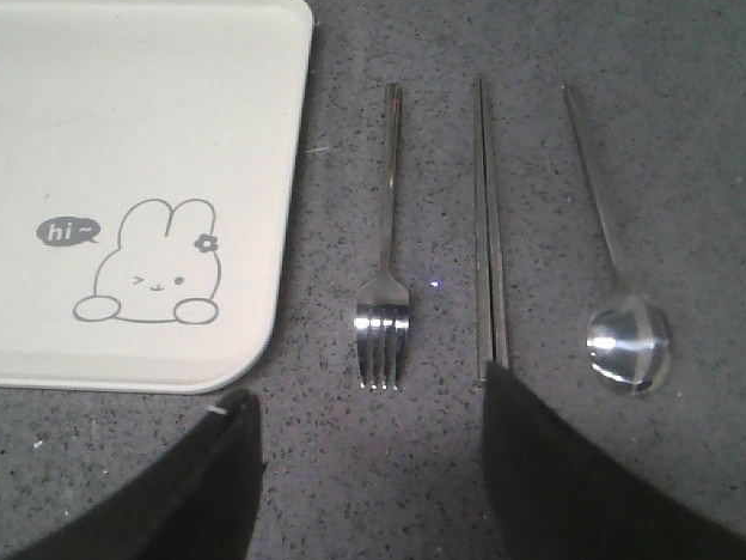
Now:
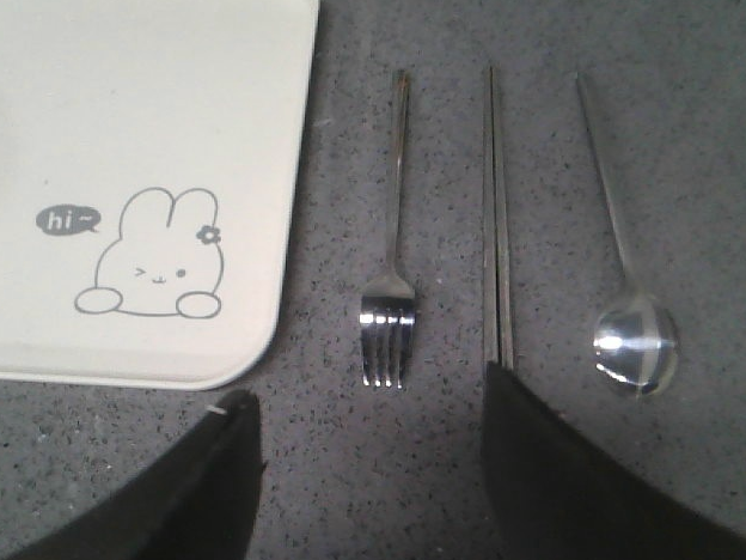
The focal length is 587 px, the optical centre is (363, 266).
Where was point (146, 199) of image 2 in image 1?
[145, 210]
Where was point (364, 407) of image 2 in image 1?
[360, 408]
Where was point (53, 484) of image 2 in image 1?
[48, 490]
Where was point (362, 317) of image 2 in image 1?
[358, 320]
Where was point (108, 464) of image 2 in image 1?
[104, 469]
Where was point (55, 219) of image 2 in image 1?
[55, 231]
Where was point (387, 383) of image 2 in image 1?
[383, 385]
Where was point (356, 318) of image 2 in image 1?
[352, 322]
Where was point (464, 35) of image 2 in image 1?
[454, 50]
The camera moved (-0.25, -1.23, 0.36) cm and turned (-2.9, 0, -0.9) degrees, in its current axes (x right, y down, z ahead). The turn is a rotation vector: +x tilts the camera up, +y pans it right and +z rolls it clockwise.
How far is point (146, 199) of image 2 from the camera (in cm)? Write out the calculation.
In image 1: (145, 210)
Lens distortion: small
Corrected for the turn = (145, 210) rotated by (2.9, 0, 0.9) degrees = (145, 176)
Parallax in y = 176 - 199 = -23 px
Pixels from centre = 176 - 266 = -90 px
Depth = (focal length * move down - pixels from centre * move ahead) / parallax = (587 * (-1.23) - (-90) * 0.36) / (-23) = (-722.01 - (-32.4)) / (-23) = -689.61 / (-23) = 30.0 cm
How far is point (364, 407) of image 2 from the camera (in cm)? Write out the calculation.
In image 1: (360, 408)
Lens distortion: small
Corrected for the turn = (360, 408) rotated by (2.9, 0, 0.9) degrees = (358, 377)
Parallax in y = 377 - 407 = -30 px
Pixels from centre = 377 - 266 = 111 px
Depth = (focal length * move down - pixels from centre * move ahead) / parallax = (587 * (-1.23) - 111 * 0.36) / (-30) = (-722.01 - 39.96) / (-30) = -761.97 / (-30) = 25.4 cm
